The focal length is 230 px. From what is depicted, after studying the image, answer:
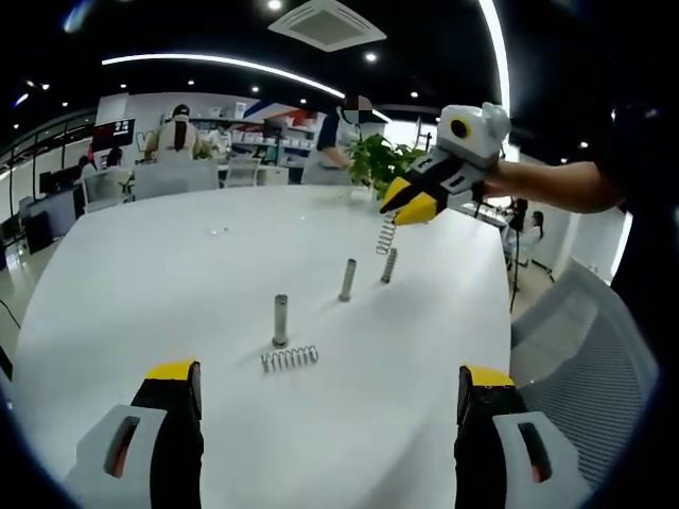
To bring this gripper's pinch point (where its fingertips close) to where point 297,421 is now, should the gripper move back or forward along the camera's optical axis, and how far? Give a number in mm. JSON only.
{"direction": "forward", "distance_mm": 22}

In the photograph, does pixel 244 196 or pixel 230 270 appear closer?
pixel 230 270

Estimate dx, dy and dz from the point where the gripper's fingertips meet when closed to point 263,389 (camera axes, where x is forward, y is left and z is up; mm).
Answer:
(43, 64, -47)

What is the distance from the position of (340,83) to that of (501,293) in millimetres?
5231

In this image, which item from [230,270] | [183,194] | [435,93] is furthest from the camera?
[435,93]

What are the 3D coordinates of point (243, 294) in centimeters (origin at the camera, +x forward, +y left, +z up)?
(27.2, 12.1, -4.1)

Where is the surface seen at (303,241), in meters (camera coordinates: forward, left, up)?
(0.472, 0.070, 0.045)

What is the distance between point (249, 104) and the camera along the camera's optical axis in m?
3.82

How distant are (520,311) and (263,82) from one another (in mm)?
6179

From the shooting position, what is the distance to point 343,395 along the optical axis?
0.17 metres

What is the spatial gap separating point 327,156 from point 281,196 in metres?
0.74

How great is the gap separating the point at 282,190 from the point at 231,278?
2.787ft

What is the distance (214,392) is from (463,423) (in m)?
0.18

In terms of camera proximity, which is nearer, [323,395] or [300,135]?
[323,395]

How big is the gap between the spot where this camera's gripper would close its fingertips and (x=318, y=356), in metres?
0.10

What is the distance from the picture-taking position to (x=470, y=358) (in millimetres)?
217

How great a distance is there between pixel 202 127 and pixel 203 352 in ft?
16.64

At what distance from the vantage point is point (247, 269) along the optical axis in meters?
0.33

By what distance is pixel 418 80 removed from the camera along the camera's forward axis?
9.849 feet

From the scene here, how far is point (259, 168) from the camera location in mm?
2773

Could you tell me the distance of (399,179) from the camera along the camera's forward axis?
236mm

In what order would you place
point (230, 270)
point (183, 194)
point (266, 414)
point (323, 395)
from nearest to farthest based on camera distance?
point (266, 414)
point (323, 395)
point (230, 270)
point (183, 194)

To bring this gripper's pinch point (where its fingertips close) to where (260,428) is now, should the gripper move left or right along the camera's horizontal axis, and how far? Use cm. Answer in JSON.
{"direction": "left", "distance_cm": 6.0}

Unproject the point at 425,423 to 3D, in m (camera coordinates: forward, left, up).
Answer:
(0.143, -0.075, -0.137)

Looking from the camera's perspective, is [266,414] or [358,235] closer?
[266,414]

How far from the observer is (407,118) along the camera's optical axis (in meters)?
4.44

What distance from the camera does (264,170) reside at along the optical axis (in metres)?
2.77
